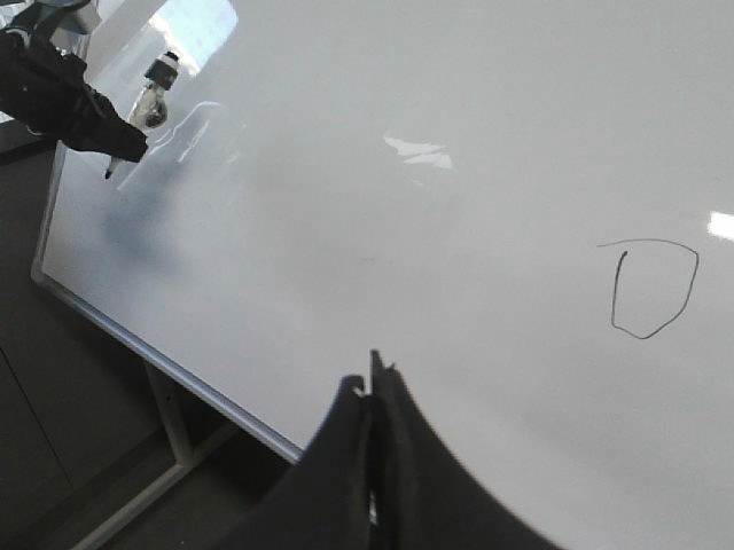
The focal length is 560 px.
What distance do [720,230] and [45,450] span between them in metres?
1.153

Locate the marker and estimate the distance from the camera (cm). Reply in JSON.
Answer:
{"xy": [150, 96], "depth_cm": 55.7}

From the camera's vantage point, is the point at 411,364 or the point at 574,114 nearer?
the point at 574,114

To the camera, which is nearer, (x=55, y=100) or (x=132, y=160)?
(x=55, y=100)

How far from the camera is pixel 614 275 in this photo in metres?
0.384

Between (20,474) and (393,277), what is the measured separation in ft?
3.115

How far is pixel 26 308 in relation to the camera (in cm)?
92.9

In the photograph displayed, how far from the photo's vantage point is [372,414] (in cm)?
9.4

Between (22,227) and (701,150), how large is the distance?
90.1cm

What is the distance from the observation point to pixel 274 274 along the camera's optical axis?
55.6 centimetres

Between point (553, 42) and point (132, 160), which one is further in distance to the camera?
point (132, 160)

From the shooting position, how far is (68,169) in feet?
2.509

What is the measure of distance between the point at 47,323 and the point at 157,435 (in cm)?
39.9

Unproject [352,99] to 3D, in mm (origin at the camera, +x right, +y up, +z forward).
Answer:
(-10, 147, 511)

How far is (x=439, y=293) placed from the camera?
1.497 ft

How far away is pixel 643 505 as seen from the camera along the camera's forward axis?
37.0 centimetres

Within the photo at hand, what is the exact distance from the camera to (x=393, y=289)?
48.0cm

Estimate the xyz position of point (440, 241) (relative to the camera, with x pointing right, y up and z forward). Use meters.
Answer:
(0.063, 0.017, 0.457)
